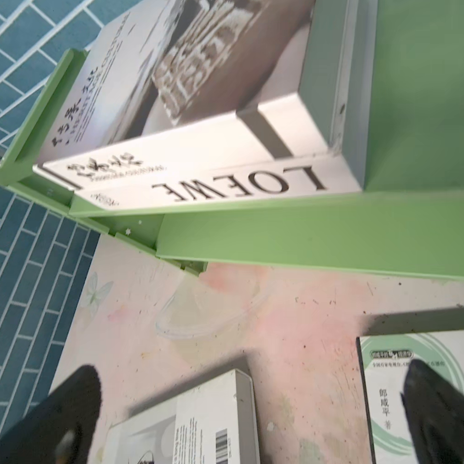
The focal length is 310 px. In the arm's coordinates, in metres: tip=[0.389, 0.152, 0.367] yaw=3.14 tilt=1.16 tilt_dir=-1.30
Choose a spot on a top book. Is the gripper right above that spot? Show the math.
Top book: pixel (206, 83)
Where the gripper would land: (416, 418)
Gap right in the image ~ -0.018 m
Gap up in the image ~ 0.142 m
Image right, in the arm's axes = (cos(yaw), sin(yaw)) = (cos(3.14), sin(3.14)) = (-1.000, 0.002)
Image up, in the arm's axes = (-sin(yaw), cos(yaw)) = (-0.002, -1.000)
Move = gap right * image right + gap up * image up = -0.018 * (-1.000, 0.002) + 0.142 * (-0.002, -1.000) = (0.018, -0.142) m
Target = tip + move = (0.389, 0.152) + (0.018, -0.142) = (0.407, 0.010) m
Length of the move = sqrt(0.018**2 + (-0.142)**2) = 0.143 m
Lined up (within 0.02 m)? 0.143 >= 0.02, so no
